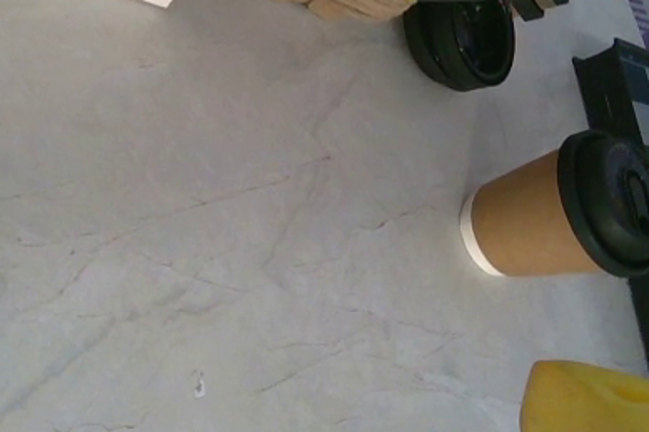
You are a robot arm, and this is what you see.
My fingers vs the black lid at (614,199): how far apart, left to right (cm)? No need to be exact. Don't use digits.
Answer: Right: twenty-one centimetres
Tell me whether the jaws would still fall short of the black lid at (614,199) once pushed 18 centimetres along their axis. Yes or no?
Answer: Yes
